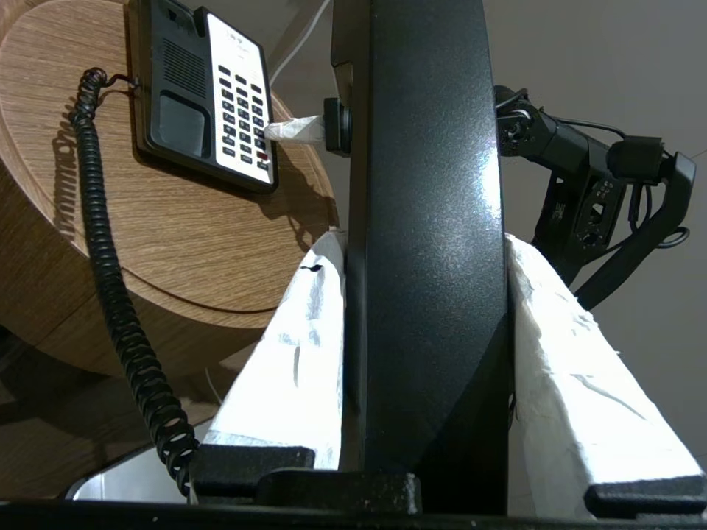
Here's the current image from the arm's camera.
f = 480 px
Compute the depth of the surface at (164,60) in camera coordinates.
Roughly 477 millimetres from the viewpoint.

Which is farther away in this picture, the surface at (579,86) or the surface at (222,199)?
The surface at (579,86) is further away.

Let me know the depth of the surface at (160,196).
The surface at (160,196) sits about 456 millimetres away.

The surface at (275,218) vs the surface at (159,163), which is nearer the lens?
Going with the surface at (159,163).

